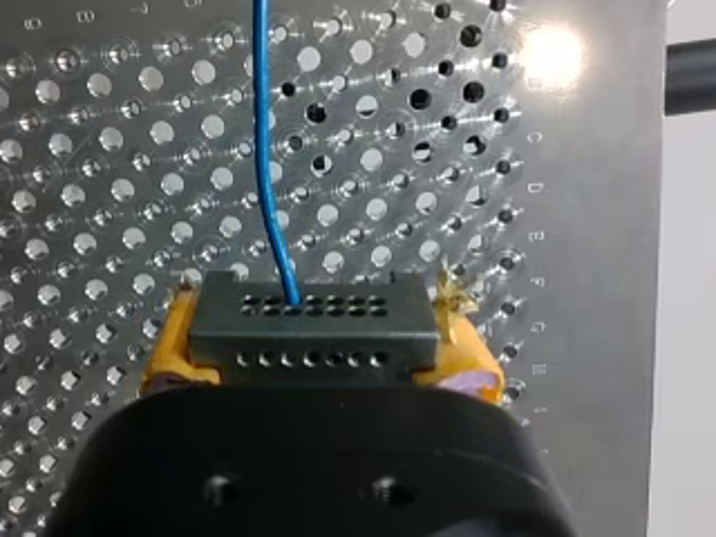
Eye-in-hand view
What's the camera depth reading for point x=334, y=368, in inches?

approx. 4.7 in

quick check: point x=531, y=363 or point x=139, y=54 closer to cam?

point x=139, y=54

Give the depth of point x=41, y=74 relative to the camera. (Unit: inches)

approx. 10.6 in

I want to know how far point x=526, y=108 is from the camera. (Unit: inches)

approx. 11.2 in

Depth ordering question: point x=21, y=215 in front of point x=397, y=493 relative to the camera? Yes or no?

no

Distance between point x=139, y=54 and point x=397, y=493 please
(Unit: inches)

approx. 9.5 in

